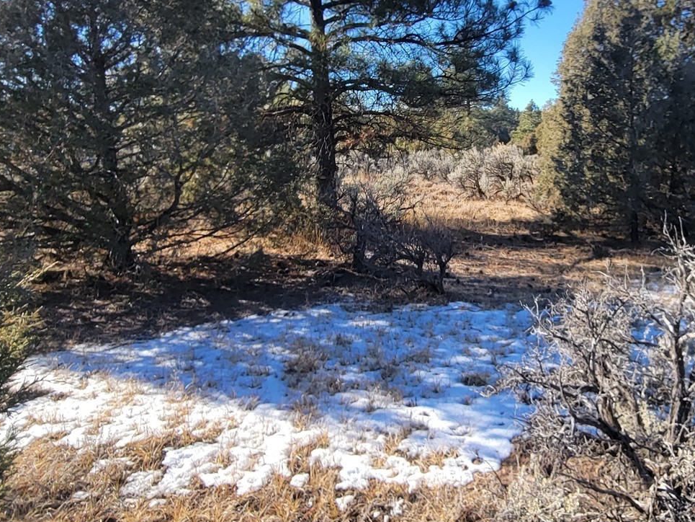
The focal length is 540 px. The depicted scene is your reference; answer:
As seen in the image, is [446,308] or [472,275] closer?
[446,308]

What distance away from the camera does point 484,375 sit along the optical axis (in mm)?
4756

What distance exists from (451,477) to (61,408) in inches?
120

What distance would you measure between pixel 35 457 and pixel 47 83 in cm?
420

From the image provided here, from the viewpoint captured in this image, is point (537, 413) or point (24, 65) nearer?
point (537, 413)

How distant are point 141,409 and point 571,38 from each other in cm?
996

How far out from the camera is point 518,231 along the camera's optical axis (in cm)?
1091

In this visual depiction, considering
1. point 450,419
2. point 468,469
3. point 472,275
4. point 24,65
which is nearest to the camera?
point 468,469

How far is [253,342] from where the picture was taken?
19.7ft

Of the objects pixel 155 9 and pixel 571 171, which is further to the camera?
pixel 571 171

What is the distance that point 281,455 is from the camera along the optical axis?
3.85 m

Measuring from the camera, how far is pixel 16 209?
23.5 feet

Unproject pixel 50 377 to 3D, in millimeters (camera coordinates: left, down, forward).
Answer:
(2352, 932, 5491)

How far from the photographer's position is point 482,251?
31.2ft

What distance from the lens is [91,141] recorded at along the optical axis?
264 inches

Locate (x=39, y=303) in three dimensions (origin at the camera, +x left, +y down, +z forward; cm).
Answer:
(333, 42, 740)

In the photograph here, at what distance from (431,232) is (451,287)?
997 millimetres

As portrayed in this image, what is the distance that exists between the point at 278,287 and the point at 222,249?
162cm

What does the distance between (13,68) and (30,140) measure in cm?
77

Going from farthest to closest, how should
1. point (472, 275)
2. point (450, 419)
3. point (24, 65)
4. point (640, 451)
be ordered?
1. point (472, 275)
2. point (24, 65)
3. point (450, 419)
4. point (640, 451)

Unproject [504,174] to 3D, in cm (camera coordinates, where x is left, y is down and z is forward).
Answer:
(-449, -244, 1434)

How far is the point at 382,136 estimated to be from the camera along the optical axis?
9432mm

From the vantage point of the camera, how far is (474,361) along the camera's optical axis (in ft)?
16.6
